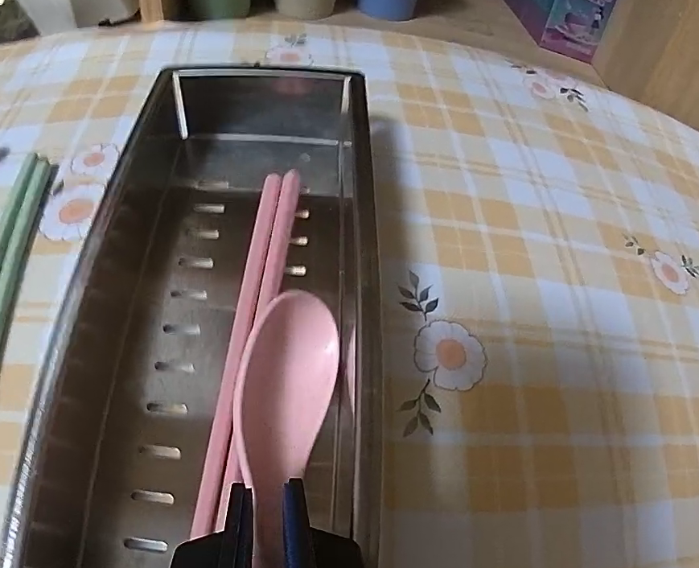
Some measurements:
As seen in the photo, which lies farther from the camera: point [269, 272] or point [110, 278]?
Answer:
Between point [269, 272] and point [110, 278], the more distant from the lens is point [269, 272].
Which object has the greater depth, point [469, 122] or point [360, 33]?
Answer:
Measured from the camera, the farther of point [469, 122] and point [360, 33] is point [360, 33].
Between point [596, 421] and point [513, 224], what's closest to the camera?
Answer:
From the camera's viewpoint, the closer of point [596, 421] and point [513, 224] is point [596, 421].
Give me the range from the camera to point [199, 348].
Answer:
Along the camera's viewing axis, point [199, 348] is 17.3 cm out.
